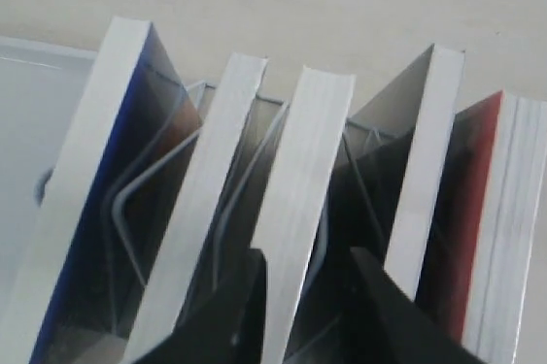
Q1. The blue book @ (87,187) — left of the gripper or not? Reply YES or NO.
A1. YES

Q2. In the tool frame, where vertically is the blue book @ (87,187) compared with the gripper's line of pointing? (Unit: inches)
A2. up: 0.6 inches

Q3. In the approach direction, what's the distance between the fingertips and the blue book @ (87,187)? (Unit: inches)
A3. about 1.1 inches

